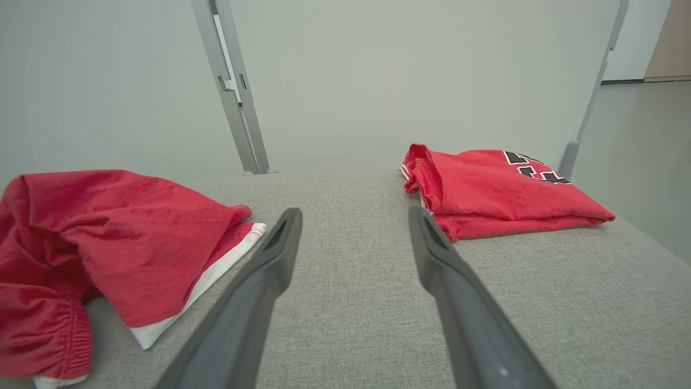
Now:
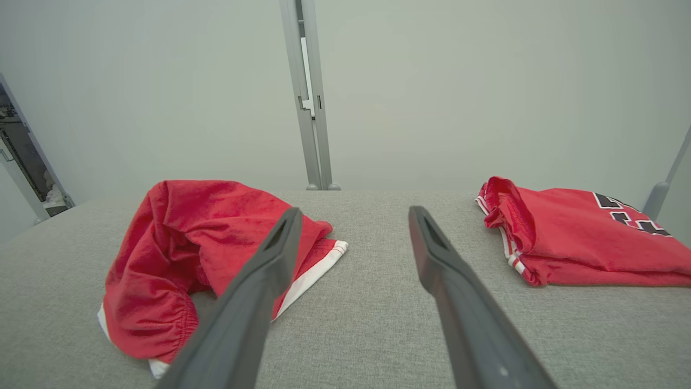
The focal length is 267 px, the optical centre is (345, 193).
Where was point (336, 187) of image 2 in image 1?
[274, 171]
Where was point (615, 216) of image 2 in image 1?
[522, 170]
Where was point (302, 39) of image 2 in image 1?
[215, 16]
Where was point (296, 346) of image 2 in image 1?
hidden
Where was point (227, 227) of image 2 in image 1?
[106, 220]
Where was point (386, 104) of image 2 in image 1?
[315, 81]
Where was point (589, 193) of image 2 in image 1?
[500, 152]
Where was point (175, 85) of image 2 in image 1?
[74, 72]
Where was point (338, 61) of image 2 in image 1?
[258, 36]
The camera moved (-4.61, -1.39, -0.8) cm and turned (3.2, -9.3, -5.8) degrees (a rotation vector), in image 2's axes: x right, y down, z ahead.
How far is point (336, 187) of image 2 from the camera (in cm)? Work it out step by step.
In image 1: (274, 171)
Lens distortion: small
With the camera's turn undone = (274, 171) rotated by (-3.2, 9.3, 5.8) degrees = (321, 182)
Parallax in x = 321 - 336 = -15 px
Pixels from centre = 321 - 345 = -24 px
Depth = (focal length * move right - pixels from centre * move ahead) / parallax = (267 * (-4.61) - (-24) * (-0.8)) / (-15) = (-1230.87 - 19.2) / (-15) = -1250.07 / (-15) = 83.3 cm
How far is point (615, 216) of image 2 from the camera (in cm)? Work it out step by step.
In image 1: (522, 170)
Lens distortion: too large to triangulate
Depth ~ 32.8 cm
